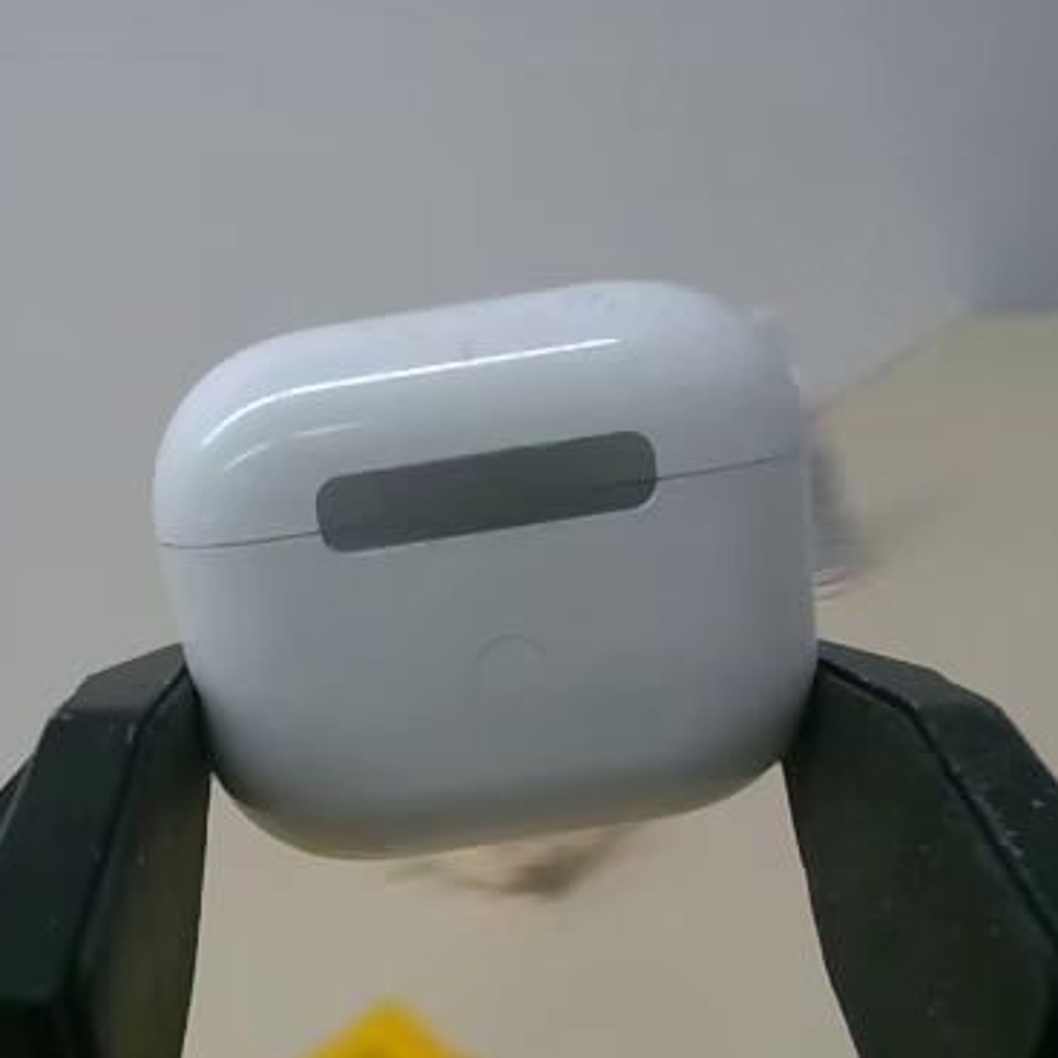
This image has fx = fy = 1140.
Question: Determine whether the small glossy white plastic case located at (x=484, y=544) is narrower than 10 cm.
Answer: Yes.

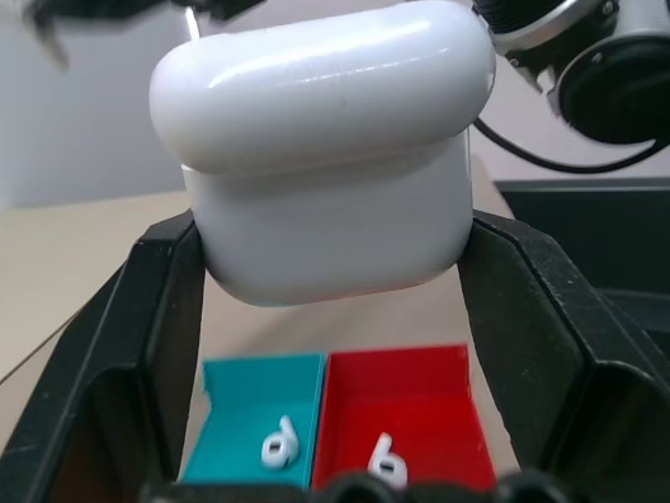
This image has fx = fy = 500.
Question: Determine whether the white case located at (x=316, y=135) is narrower than 3 cm.
Answer: No.

